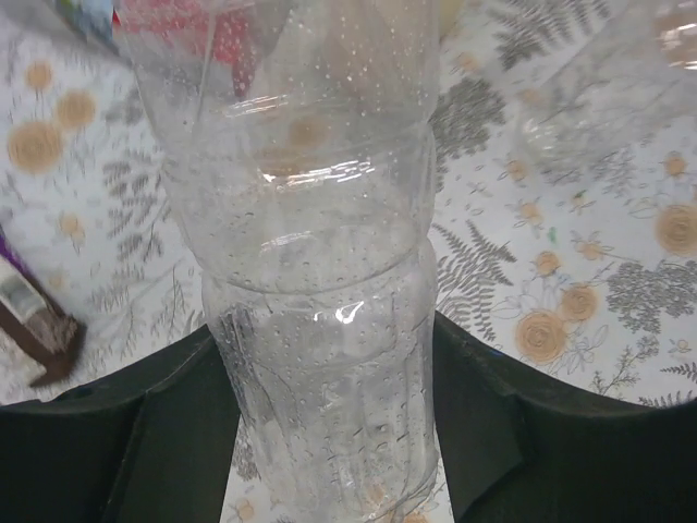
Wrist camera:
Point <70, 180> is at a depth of 31.7 cm.
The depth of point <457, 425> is 10.5 cm.
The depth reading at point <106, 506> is 6.5 cm.
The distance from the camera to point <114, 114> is 32.3 cm.
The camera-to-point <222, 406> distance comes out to 11.8 cm.
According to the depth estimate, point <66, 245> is 31.3 cm from the camera.
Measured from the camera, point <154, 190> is 32.0 cm away.
